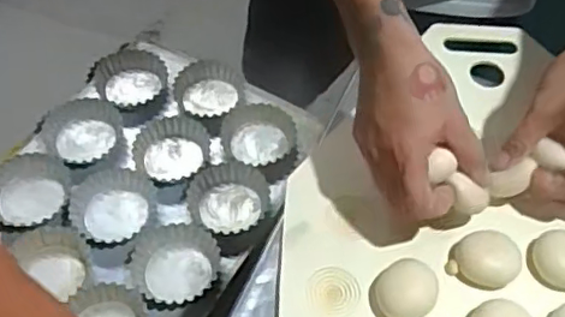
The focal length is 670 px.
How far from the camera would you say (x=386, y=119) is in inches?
19.55

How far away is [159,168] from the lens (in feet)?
2.83

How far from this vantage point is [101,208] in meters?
0.83

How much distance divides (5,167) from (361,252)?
49.8 centimetres

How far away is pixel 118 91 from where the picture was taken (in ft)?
3.00

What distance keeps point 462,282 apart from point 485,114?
182mm

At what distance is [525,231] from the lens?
1.876ft

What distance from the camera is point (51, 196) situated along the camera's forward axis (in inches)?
32.84

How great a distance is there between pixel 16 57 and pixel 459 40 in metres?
1.43

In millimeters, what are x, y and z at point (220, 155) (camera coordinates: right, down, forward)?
(-79, -4, 858)

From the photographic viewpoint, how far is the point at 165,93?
91.2cm

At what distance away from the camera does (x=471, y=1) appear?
2.609ft

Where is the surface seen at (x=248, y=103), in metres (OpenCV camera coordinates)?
(-0.046, -0.075, 0.911)

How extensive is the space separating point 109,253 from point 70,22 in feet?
3.87

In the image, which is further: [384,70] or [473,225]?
[473,225]

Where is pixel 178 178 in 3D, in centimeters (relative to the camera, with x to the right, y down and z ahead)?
(-13.0, 2.4, 84.7)

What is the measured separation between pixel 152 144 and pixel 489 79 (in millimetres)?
438

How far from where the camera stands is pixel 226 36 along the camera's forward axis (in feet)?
6.10

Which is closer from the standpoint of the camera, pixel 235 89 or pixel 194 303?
pixel 194 303

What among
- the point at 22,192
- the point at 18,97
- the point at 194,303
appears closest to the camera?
the point at 194,303

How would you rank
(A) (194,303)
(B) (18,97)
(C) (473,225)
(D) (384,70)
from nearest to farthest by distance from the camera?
1. (D) (384,70)
2. (C) (473,225)
3. (A) (194,303)
4. (B) (18,97)

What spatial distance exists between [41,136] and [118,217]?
164mm

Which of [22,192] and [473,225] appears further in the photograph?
[22,192]
